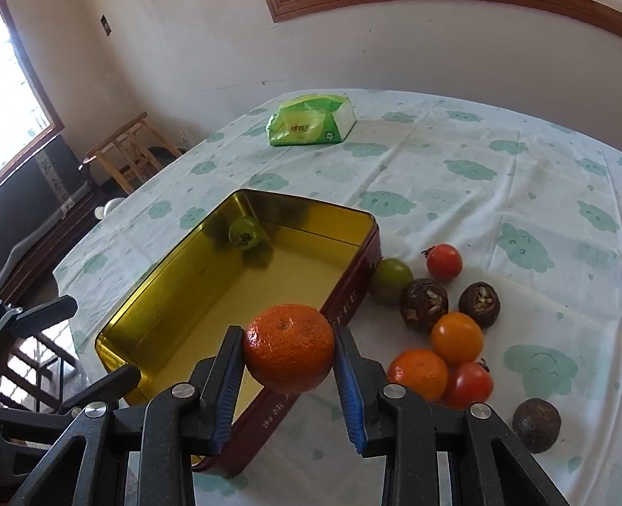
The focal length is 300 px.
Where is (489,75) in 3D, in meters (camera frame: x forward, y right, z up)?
(0.554, 0.462, 0.447)

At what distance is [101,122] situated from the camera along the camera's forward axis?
6.761 feet

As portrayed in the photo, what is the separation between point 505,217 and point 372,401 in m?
0.279

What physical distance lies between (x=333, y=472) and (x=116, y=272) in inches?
15.17

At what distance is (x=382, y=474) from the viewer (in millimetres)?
147

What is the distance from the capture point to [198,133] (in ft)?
5.855

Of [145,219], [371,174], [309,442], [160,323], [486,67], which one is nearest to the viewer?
[309,442]

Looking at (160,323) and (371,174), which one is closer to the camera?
(160,323)

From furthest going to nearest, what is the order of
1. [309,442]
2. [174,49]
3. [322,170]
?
1. [174,49]
2. [322,170]
3. [309,442]

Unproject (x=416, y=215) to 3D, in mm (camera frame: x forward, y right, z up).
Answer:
(299, 112, 39)

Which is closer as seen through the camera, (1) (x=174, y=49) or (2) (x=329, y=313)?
(2) (x=329, y=313)

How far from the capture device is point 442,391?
15.8 centimetres

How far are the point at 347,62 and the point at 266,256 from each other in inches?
31.78

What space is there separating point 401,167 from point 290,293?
0.224m

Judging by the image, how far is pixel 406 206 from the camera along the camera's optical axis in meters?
0.312

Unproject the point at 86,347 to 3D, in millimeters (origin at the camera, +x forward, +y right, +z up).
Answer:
(279, -278, -119)

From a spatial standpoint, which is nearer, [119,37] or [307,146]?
[307,146]

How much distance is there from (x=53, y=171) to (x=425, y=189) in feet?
8.997

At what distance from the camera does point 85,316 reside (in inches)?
12.57

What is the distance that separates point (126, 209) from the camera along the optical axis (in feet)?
1.660

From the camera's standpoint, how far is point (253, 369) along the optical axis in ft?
0.351

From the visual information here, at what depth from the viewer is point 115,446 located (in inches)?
2.16

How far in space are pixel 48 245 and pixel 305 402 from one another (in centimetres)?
241.9
